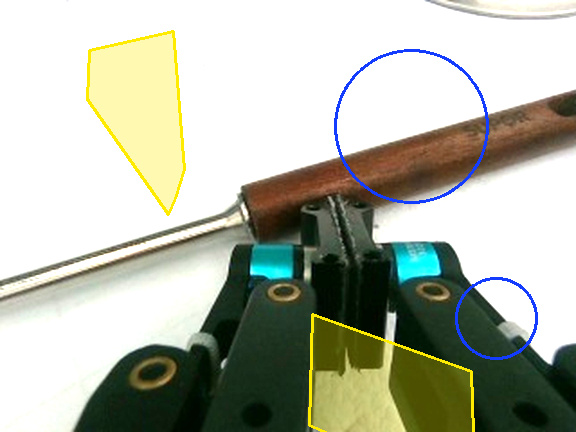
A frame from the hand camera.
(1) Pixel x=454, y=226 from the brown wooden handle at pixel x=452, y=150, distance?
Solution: 0.022 m
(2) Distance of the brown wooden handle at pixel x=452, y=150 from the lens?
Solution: 0.115 m
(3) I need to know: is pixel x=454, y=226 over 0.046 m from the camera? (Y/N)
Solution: Y
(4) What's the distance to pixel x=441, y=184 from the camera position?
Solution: 0.118 m
